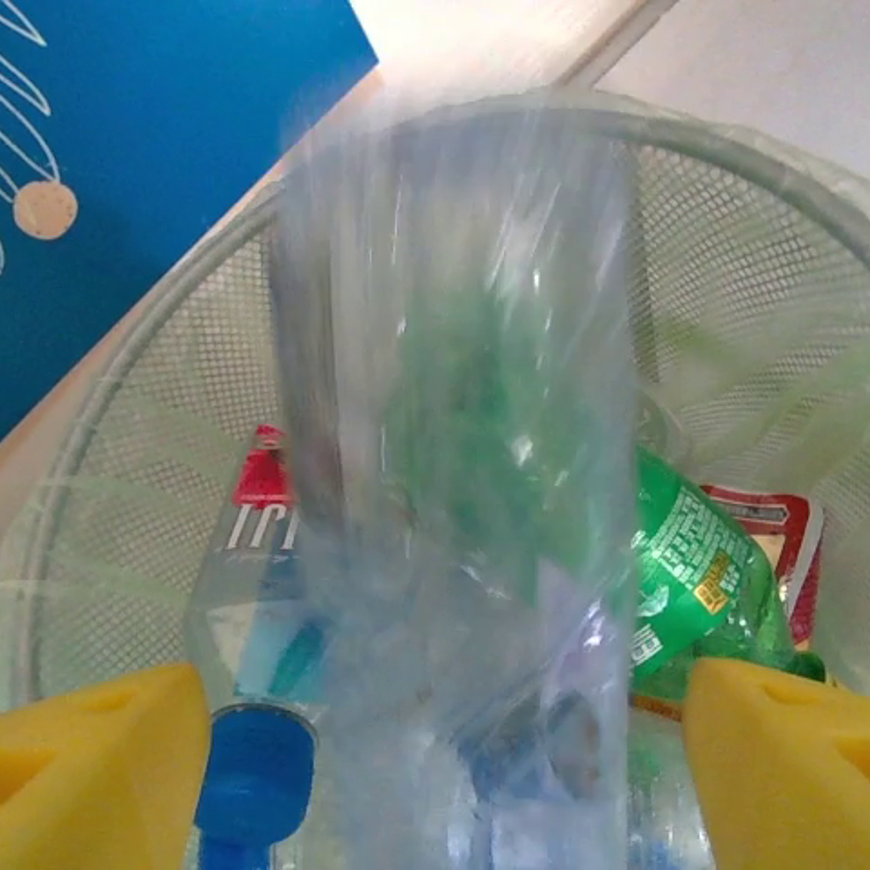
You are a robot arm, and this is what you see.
In the frame, are the gripper jaws left or right of the blue cap at (251, 780)?
(a) right (b) left
=> (a)
Direction check: does moving the green bottle at (696, 562) to the blue cap at (251, 780) mean going left or right in the image?
(a) right (b) left
=> (b)
In the image, is the blue cap at (251, 780) down or up with respect to the green bottle at (696, 562)?
(a) down (b) up
=> (a)
